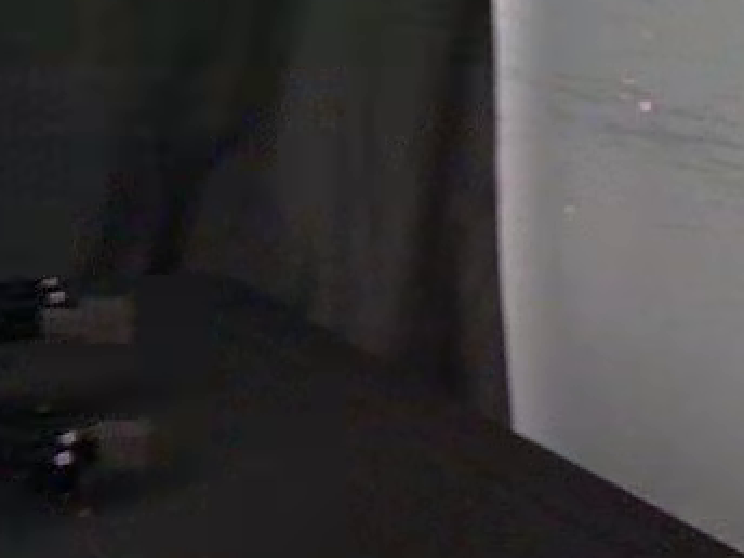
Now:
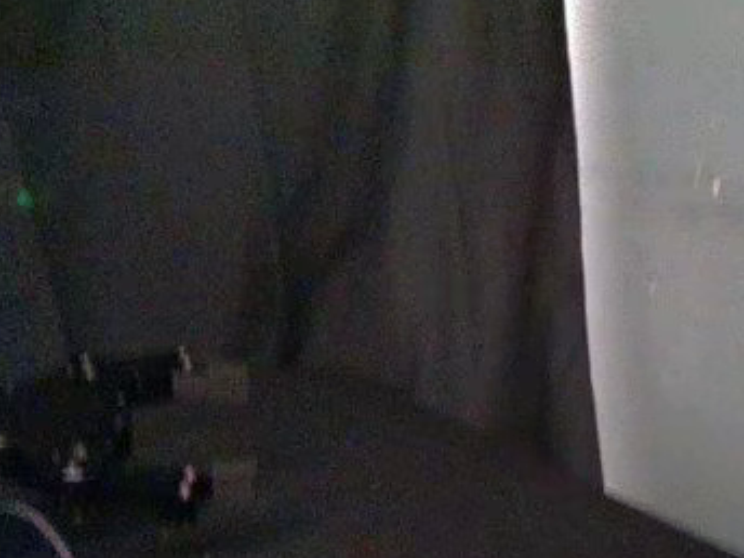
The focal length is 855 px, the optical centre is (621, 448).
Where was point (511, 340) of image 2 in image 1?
[417, 258]
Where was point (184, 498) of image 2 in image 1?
[64, 464]
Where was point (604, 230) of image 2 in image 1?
[519, 143]
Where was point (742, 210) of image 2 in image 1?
[671, 136]
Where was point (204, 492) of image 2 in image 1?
[88, 454]
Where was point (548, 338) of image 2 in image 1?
[457, 259]
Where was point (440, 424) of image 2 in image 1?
[343, 355]
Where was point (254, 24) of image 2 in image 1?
out of view
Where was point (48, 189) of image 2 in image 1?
out of view
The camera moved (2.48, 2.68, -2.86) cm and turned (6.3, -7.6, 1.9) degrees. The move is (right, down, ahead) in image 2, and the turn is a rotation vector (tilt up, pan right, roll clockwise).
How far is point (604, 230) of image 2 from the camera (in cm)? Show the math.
Same point in image 1: (519, 143)
Lens distortion: small
Corrected for the turn = (519, 143) rotated by (-6.3, 7.6, -1.9) degrees = (626, 249)
Disparity in x = 626 - 604 = 22 px
Pixels from centre = 626 - 621 = 5 px
Depth = (focal length × move right - pixels from centre × move ahead) / disparity = (855 × 2.48 - 5 × (-2.86)) / 22 = (2120.4 - (-14.3)) / 22 = 2134.7 / 22 = 97.0 cm
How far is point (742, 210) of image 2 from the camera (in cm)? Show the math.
Same point in image 1: (671, 136)
Lens distortion: small
Corrected for the turn = (671, 136) rotated by (-6.3, 7.6, -1.9) degrees = (774, 232)
Disparity in x = 774 - 742 = 32 px
Pixels from centre = 774 - 621 = 153 px
Depth = (focal length × move right - pixels from centre × move ahead) / disparity = (855 × 2.48 - 153 × (-2.86)) / 32 = (2120.4 - (-437.58)) / 32 = 2557.98 / 32 = 79.9 cm
